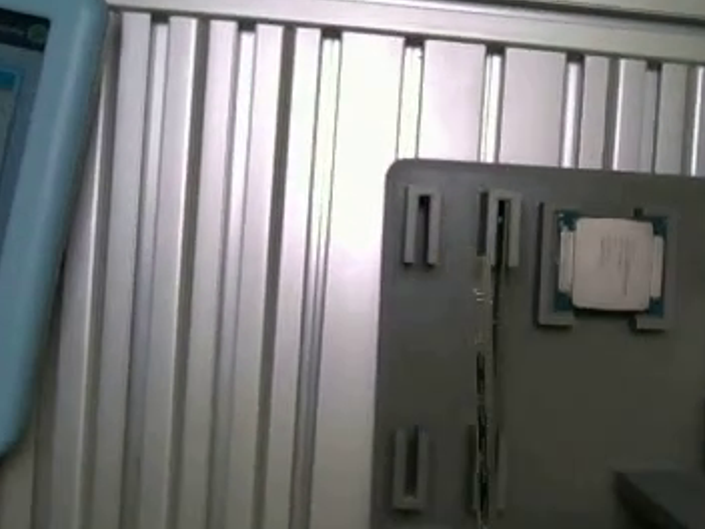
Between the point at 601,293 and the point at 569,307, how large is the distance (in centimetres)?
1.6

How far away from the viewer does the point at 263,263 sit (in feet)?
1.239

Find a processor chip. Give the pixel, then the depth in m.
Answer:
(605,265), 0.358 m

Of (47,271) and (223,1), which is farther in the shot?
(223,1)

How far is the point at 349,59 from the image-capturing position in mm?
380

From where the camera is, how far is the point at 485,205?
0.361 m

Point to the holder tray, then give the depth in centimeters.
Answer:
(589, 439), 37.0 centimeters

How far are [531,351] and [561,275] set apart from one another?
0.040m

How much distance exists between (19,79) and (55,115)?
0.90 inches

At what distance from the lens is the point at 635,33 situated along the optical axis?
38.0 centimetres

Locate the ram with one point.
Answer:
[487, 401]

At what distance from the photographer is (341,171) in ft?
1.241

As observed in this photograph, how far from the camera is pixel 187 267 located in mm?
380

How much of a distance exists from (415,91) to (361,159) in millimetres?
43

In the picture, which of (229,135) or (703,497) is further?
(229,135)

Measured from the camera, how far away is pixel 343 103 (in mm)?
379

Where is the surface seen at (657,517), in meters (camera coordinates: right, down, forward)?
(0.128, 0.107, 0.317)

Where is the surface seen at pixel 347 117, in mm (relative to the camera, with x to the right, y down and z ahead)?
(-2, -70, 379)

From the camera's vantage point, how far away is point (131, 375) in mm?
380

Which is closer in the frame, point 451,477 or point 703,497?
point 703,497
